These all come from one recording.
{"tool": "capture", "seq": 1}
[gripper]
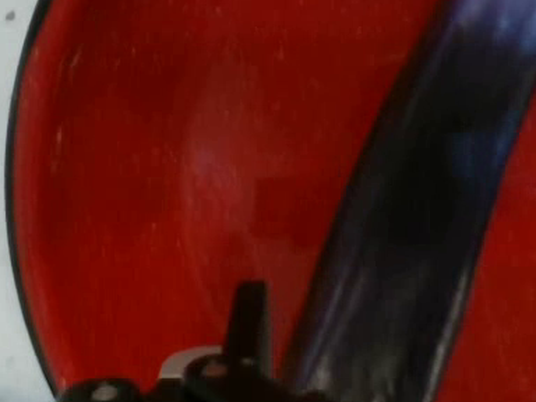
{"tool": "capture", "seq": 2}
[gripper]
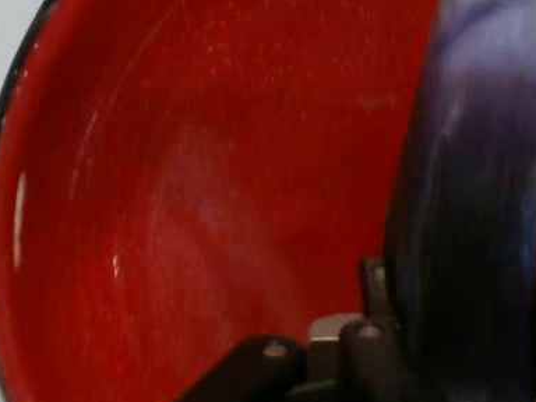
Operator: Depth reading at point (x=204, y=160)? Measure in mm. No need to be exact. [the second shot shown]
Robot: ~245 mm
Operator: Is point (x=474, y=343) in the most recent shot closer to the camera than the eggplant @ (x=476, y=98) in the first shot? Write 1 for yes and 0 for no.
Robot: 1
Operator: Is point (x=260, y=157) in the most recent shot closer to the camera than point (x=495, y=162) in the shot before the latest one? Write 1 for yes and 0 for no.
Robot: 0
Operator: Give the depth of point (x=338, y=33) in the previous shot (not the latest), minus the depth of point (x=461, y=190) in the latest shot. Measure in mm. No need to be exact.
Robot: 74 mm
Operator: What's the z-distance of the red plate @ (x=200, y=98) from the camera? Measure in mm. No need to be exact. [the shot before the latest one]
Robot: ~238 mm
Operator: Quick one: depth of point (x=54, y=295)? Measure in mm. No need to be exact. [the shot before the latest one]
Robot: ~222 mm
